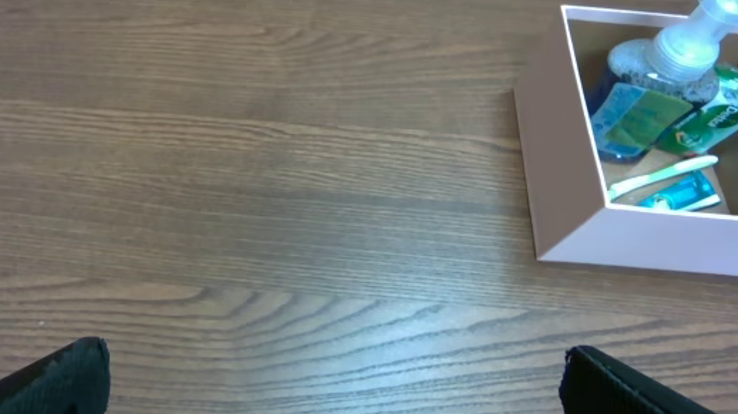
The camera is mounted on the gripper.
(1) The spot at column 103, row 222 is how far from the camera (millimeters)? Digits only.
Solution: 362
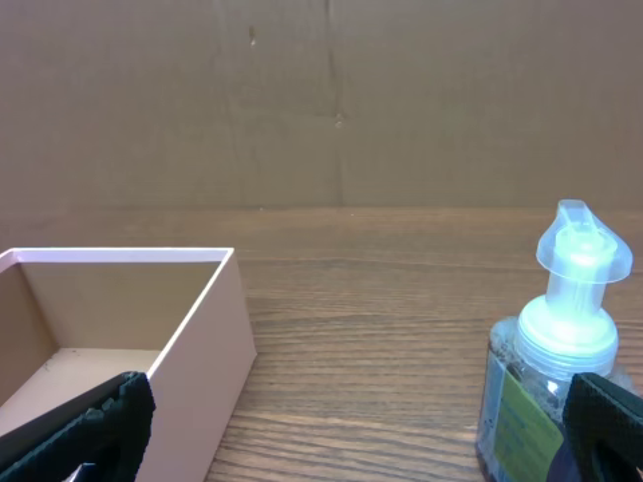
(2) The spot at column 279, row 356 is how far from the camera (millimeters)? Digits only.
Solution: 368
